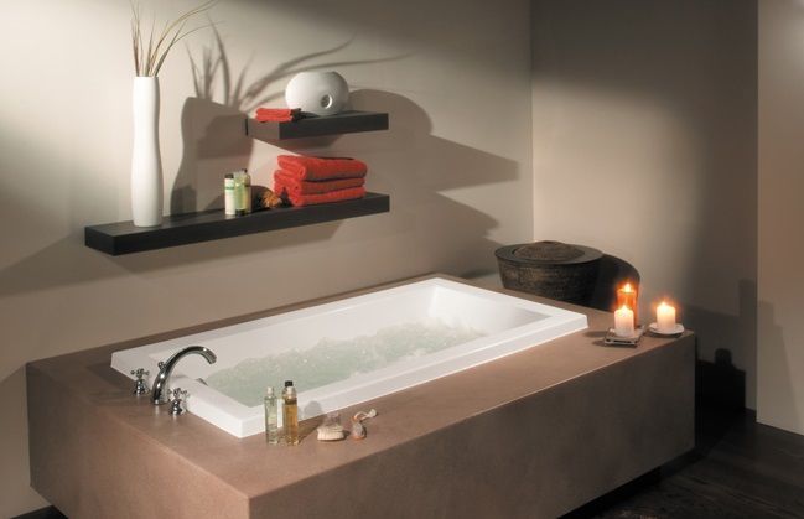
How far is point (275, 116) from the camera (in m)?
3.639
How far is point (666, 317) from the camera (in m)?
3.451
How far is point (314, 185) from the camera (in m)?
3.750
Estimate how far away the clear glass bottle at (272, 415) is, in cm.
263.5
